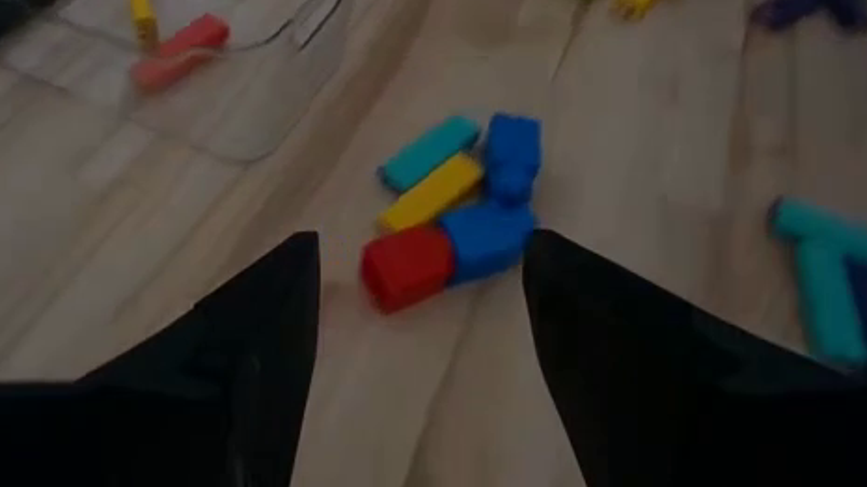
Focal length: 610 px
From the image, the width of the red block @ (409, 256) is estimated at 52 millimetres.
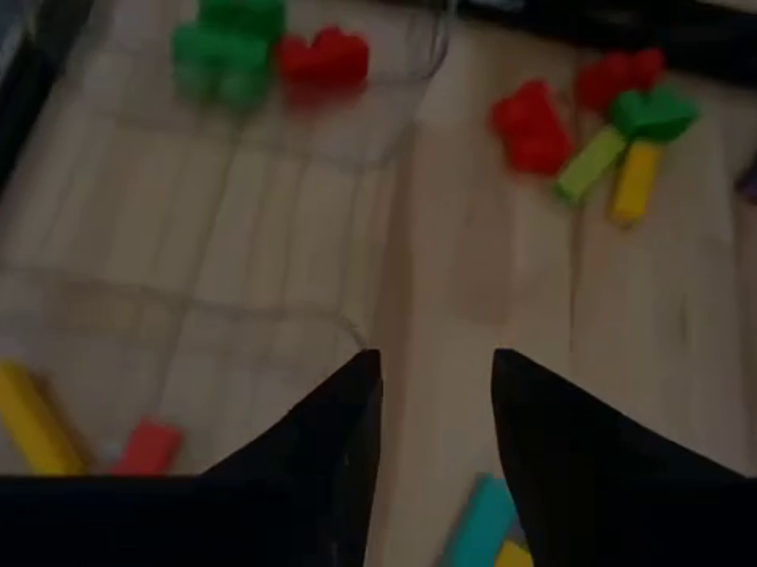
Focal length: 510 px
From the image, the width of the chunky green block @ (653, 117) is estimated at 43 millimetres.
